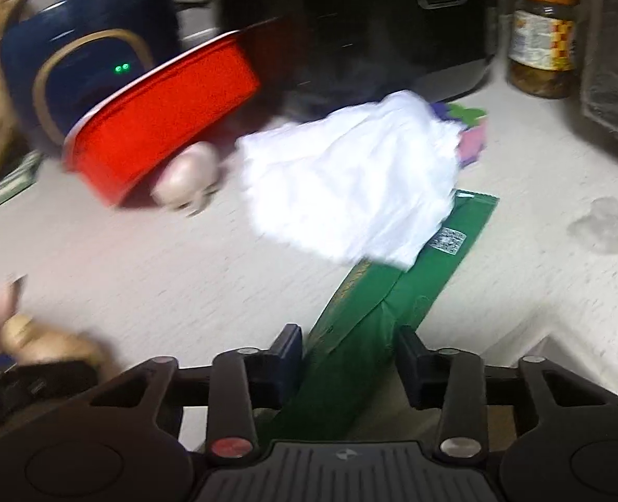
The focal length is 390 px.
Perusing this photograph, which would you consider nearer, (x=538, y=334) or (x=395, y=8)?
(x=538, y=334)

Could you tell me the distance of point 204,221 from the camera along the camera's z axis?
0.27 metres

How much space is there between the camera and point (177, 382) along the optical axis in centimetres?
8.5

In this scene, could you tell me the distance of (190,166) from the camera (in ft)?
0.85

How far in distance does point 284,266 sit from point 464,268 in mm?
102

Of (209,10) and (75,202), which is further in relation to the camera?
(209,10)

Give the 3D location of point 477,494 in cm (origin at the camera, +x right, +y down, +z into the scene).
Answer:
(2.3, 3.6, 4.4)

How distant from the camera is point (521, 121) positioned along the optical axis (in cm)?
29.2

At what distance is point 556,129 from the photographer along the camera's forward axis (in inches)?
10.84

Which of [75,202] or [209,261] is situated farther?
[75,202]

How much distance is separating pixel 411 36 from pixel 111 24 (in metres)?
0.26

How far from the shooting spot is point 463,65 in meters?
0.29

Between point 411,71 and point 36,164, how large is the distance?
1.572ft

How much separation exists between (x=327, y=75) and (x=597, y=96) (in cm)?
20.7

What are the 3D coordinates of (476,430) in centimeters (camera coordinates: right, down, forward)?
(2.9, 3.2, 6.0)

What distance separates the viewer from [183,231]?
10.60 inches

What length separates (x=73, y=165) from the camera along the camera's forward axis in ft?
0.83

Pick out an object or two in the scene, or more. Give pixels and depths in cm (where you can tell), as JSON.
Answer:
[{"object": "pale countertop", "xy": [576, 307], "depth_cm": 16.5}, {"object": "green wrapper", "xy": [373, 333]}, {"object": "black cooker", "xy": [357, 5], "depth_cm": 23.4}, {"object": "crumpled white tissue", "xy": [352, 182], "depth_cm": 23.0}]
